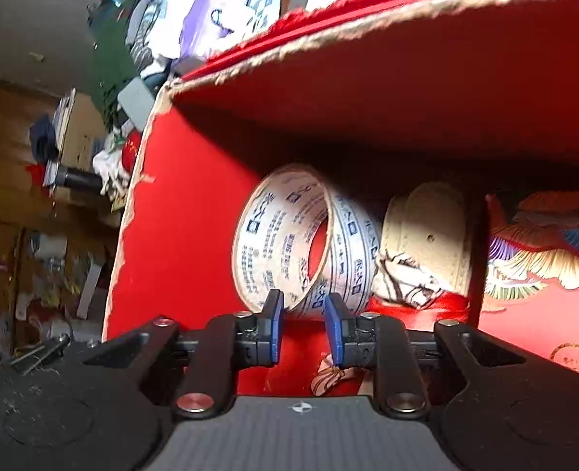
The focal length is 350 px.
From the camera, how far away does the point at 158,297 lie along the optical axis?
19.9 cm

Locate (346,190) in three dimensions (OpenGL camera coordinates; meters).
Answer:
(0.028, 0.022, -0.176)

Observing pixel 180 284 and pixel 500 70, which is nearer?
pixel 500 70

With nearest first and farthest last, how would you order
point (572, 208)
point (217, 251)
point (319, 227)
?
point (572, 208), point (217, 251), point (319, 227)

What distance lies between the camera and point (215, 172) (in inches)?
8.00

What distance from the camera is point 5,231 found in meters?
1.96

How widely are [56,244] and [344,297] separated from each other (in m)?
2.62

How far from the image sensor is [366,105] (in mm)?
114

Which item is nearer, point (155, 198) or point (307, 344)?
point (155, 198)

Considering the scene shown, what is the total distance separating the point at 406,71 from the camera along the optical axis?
7.8cm

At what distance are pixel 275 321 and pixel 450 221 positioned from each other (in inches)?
3.46

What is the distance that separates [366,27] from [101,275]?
2.42 meters

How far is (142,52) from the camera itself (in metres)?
0.52

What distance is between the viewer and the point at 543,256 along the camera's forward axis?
100 mm

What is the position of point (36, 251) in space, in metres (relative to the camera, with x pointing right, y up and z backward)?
(-1.802, -0.151, -2.098)

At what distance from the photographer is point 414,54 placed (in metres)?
0.07

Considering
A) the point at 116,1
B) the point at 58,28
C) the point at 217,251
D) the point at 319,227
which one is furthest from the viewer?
the point at 58,28

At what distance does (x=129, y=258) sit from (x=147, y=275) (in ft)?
0.05

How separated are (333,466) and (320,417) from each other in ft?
0.04

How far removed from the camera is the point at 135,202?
179 millimetres

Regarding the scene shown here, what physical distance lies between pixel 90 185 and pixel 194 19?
58.1cm

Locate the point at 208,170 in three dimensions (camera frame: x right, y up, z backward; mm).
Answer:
(-46, 37, -200)

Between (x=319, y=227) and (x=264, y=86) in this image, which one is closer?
(x=264, y=86)
